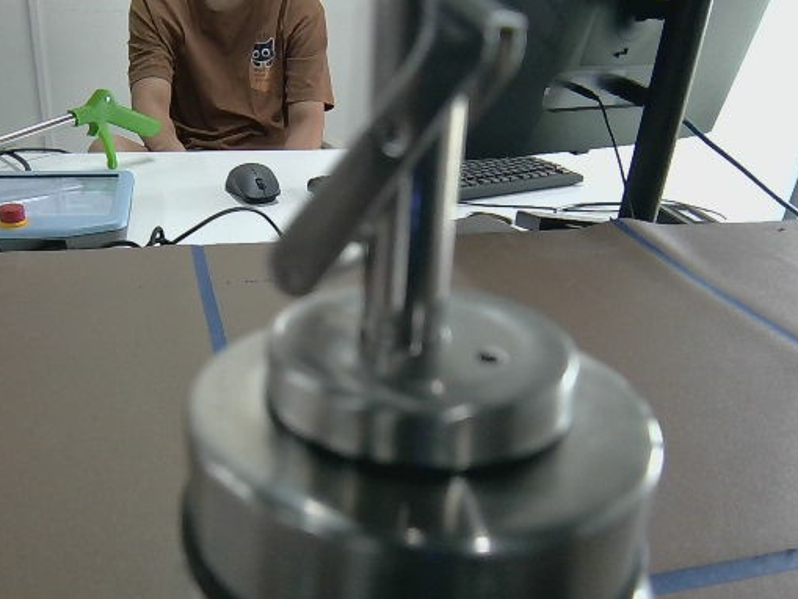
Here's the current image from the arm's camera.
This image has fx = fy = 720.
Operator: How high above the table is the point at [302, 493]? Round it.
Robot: 5 inches
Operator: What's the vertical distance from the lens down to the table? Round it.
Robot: 9 inches
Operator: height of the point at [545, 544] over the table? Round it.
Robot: 5 inches
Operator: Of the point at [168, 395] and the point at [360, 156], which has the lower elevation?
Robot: The point at [168, 395]
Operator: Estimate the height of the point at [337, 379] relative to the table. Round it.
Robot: 6 inches
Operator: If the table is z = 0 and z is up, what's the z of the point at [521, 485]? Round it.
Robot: 5 inches
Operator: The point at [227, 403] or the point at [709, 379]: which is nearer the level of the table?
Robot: The point at [709, 379]
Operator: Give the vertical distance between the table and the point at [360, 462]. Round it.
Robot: 5 inches
